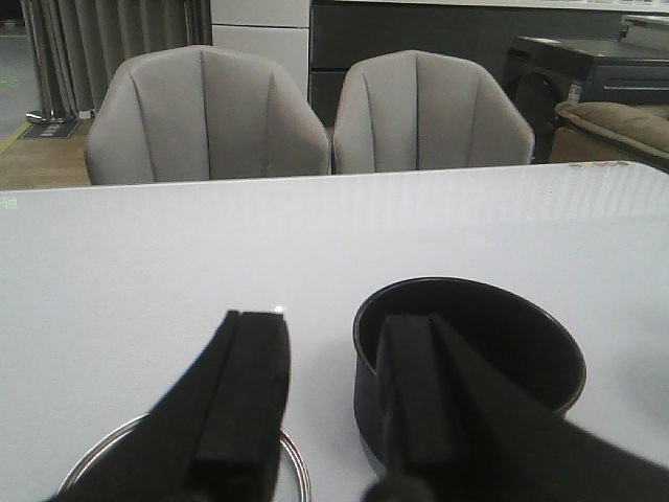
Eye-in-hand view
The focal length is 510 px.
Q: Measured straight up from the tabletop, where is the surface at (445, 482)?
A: Measured up from the tabletop, the surface at (445, 482) is at 0.267 m.
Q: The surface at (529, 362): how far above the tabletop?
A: Relative to the tabletop, the height of the surface at (529, 362) is 0.047 m.
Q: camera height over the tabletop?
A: The lens's height over the tabletop is 0.336 m.
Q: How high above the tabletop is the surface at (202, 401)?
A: Measured up from the tabletop, the surface at (202, 401) is at 0.275 m.
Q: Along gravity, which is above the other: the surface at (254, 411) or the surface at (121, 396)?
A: The one that's higher is the surface at (254, 411).
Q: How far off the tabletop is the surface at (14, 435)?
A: Relative to the tabletop, the height of the surface at (14, 435) is 0.000 m.
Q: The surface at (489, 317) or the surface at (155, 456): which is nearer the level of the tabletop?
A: Of the surface at (489, 317) and the surface at (155, 456), the surface at (489, 317) is lower.
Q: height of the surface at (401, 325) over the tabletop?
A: The surface at (401, 325) is 0.269 m above the tabletop.
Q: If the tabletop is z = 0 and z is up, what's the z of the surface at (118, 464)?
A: Relative to the tabletop, the height of the surface at (118, 464) is 0.276 m.
